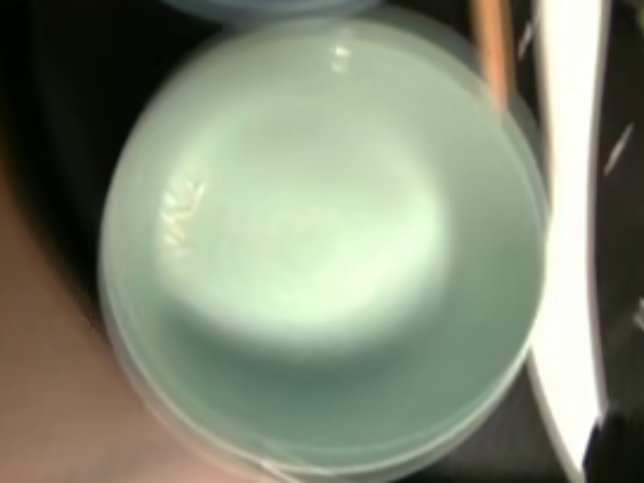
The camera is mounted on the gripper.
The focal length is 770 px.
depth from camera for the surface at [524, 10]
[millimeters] Looks like 266 mm.
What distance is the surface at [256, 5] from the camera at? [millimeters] Estimated at 246 mm.
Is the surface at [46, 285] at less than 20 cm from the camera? no
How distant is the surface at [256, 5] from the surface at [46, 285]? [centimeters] Approximately 11.3 cm.
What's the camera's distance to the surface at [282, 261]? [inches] Around 9.9 in.
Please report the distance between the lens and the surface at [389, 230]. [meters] Approximately 0.256 m.
